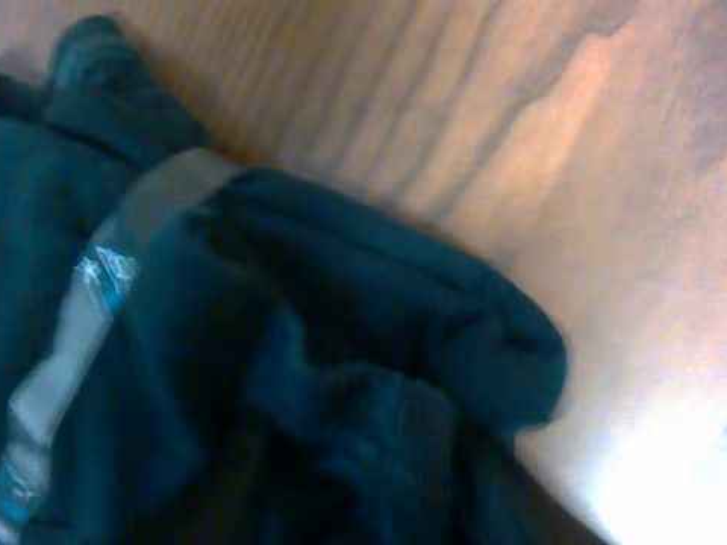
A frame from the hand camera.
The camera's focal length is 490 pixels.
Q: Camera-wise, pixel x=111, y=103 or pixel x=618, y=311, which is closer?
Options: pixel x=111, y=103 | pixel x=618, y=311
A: pixel x=618, y=311
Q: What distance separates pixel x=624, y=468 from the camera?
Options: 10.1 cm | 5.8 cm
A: 10.1 cm
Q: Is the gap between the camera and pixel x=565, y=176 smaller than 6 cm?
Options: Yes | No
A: No
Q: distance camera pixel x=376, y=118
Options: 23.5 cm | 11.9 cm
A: 11.9 cm
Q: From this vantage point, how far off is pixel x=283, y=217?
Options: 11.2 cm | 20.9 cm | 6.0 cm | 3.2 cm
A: 11.2 cm
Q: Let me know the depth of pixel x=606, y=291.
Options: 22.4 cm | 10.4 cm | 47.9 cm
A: 10.4 cm
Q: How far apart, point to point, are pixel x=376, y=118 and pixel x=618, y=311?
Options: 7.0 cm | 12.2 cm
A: 7.0 cm
